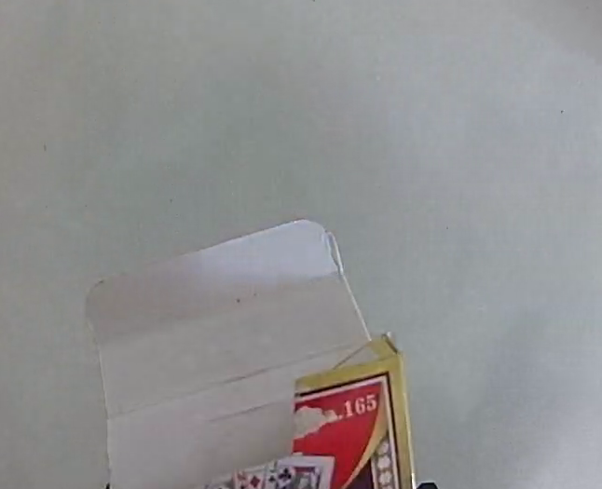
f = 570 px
1. I need the actual distance from the table at 92,96 to the spot at 330,281, not the on-screen one.
148 millimeters.
2. What's the straight distance from the spot at 347,215 over to the spot at 473,255?
50 millimeters.
3. Can you tell how far the table at 92,96 is from the camera?
213 millimeters.
4. How long would a straight line from the spot at 410,207 to the spot at 465,292 be?
37 millimeters.
5. Let me check the distance from the spot at 14,105 to the spot at 54,71.
22 millimeters.
6. Please report the distance between the lens and the spot at 14,105.
208 millimeters.
7. Where along the depth axis is the spot at 330,281, counting from the camera?
115 millimeters.
